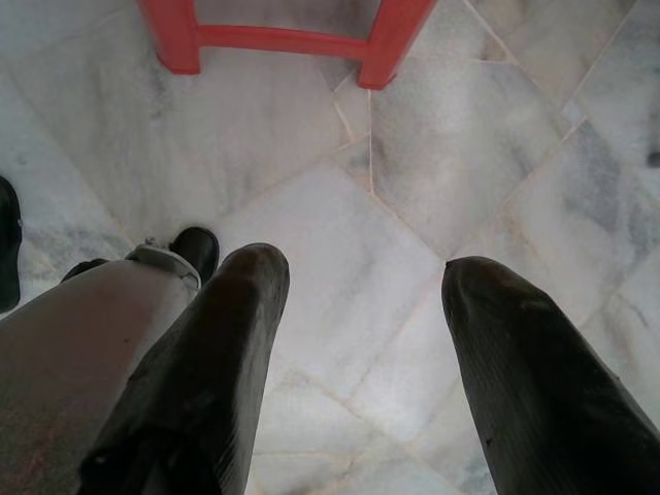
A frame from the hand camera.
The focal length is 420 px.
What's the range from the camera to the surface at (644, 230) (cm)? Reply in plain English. The surface at (644, 230) lies at roughly 73.7 cm from the camera.
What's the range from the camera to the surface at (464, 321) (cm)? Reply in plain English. The surface at (464, 321) lies at roughly 8.5 cm from the camera.
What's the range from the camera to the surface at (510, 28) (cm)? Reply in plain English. The surface at (510, 28) lies at roughly 65.9 cm from the camera.
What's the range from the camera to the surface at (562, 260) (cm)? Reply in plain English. The surface at (562, 260) lies at roughly 72.0 cm from the camera.
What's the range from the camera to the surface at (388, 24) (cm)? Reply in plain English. The surface at (388, 24) lies at roughly 46.2 cm from the camera.
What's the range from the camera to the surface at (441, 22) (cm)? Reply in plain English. The surface at (441, 22) lies at roughly 64.2 cm from the camera.
